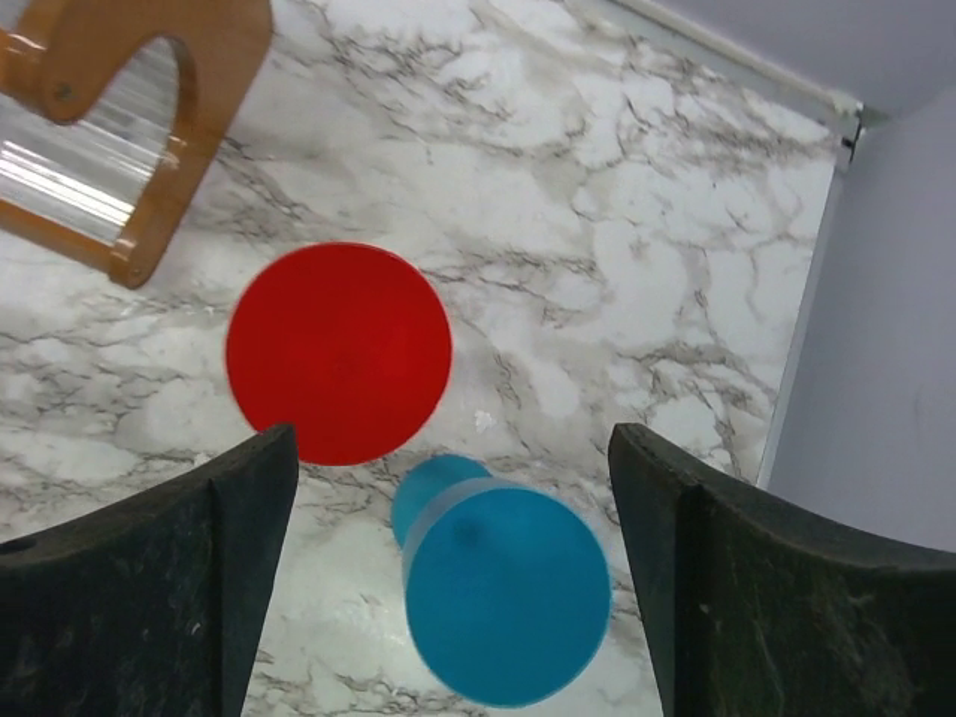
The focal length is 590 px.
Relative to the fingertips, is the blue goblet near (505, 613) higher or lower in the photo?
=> lower
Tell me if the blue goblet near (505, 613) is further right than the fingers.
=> yes
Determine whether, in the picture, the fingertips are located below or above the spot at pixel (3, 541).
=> above
